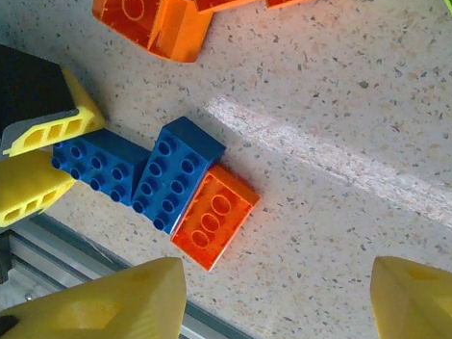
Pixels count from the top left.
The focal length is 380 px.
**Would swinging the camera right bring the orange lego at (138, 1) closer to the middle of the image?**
no

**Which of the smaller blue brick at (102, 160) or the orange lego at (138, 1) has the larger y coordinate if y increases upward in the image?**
the orange lego

